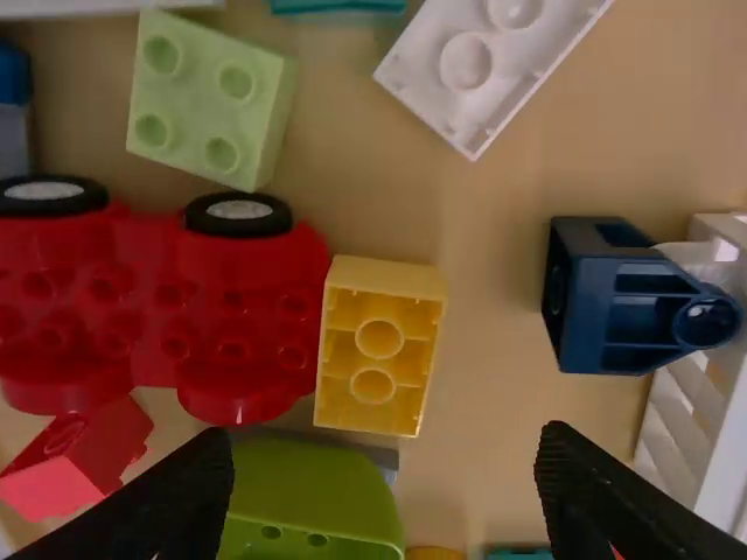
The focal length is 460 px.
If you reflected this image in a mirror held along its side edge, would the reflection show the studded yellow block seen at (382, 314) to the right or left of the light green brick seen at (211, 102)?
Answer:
left
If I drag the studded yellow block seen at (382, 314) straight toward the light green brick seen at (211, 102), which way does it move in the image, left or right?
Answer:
left
